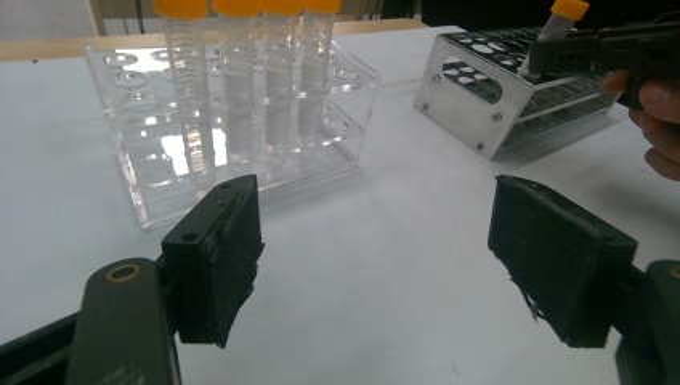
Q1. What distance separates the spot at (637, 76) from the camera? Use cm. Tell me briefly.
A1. The depth is 21.6 cm.

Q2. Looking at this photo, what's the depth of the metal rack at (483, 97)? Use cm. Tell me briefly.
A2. Its depth is about 29.7 cm.

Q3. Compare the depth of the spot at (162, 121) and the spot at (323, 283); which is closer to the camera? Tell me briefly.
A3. the spot at (162, 121)

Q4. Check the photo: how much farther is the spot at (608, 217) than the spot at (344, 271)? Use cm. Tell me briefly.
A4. By about 7.7 cm.

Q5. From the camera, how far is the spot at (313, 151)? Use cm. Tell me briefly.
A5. The camera is 24.2 cm from the spot at (313, 151).

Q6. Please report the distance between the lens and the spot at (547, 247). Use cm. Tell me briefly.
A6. Depth: 7.9 cm.

